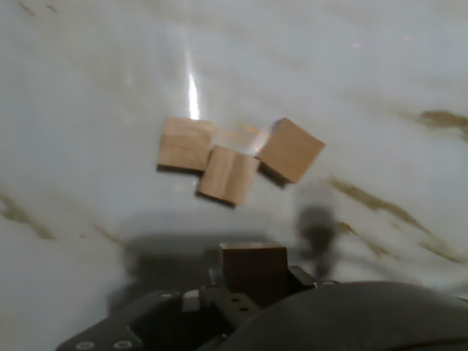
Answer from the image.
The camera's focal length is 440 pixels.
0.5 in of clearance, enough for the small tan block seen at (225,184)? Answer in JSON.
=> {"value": false}
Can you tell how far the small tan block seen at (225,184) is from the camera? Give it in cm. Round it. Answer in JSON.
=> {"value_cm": 26}
